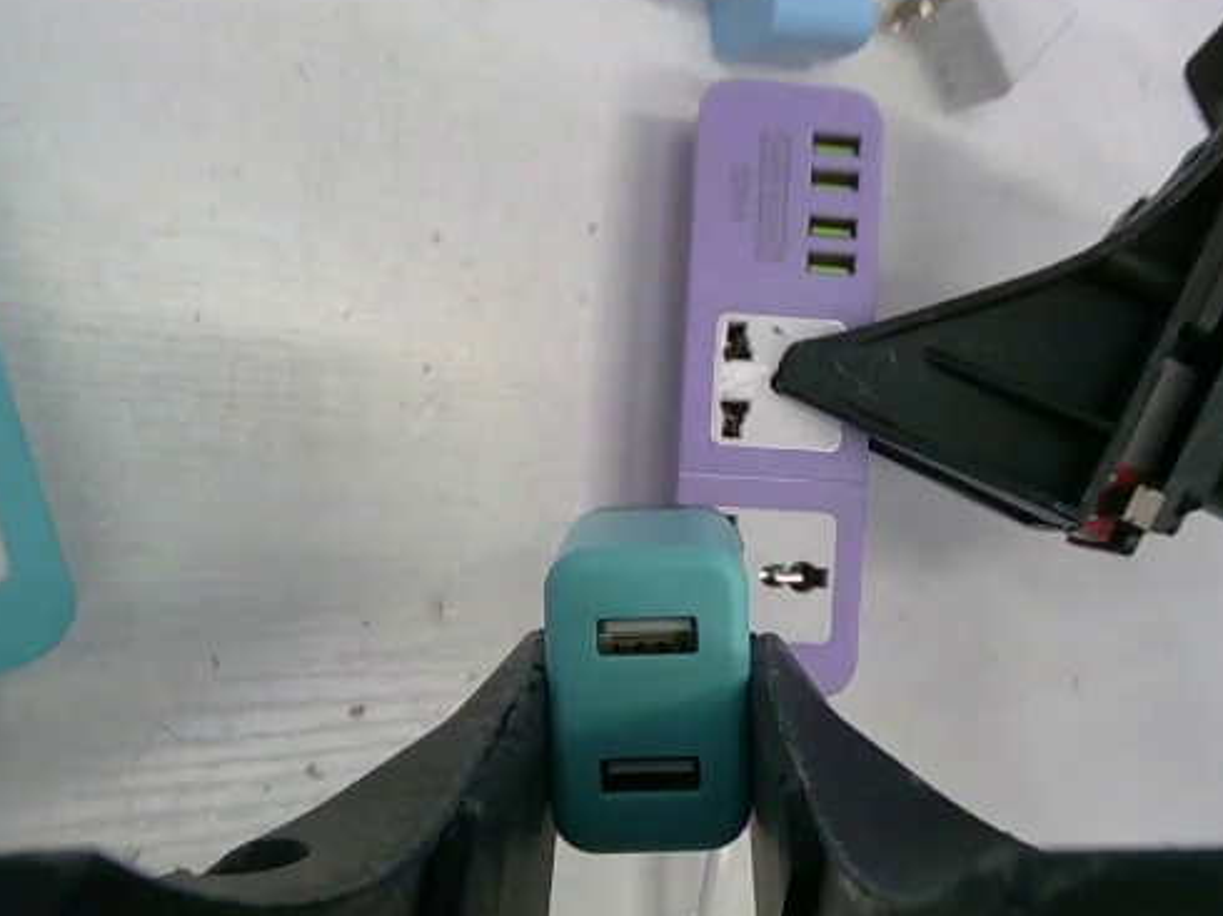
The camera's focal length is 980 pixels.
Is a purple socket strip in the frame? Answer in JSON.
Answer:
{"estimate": true}
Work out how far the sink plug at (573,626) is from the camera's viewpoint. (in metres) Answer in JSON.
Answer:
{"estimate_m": null}
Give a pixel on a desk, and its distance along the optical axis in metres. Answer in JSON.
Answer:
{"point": [275, 258], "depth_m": 0.207}
